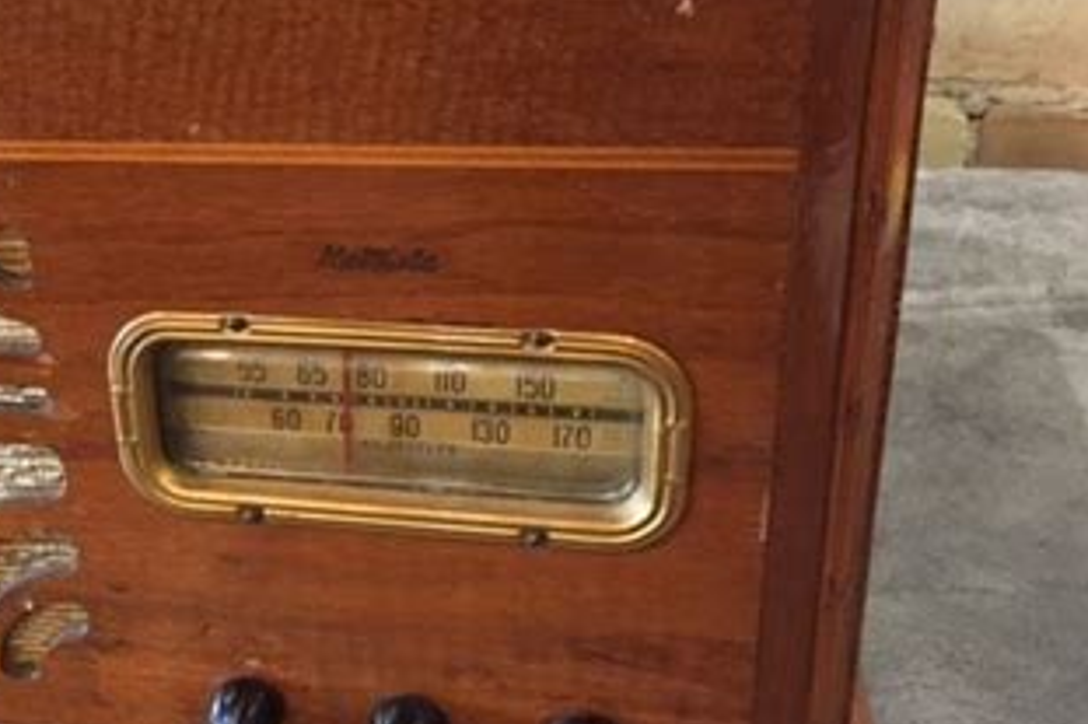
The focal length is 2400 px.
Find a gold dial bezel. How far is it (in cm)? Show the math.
Location: (404, 508)
Edges: (117, 410), (683, 459)
Apparent size = sqrt((683 - 117)^2 + (459 - 410)^2) = 568 px
Physical size ≈ 17.8 cm
Distance = focal length * physical size / apparent size = 2400 * 17.8 / 568 = 75.2 cm
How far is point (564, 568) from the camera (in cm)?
75.1
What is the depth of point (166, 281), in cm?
73.7
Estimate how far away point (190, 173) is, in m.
0.72
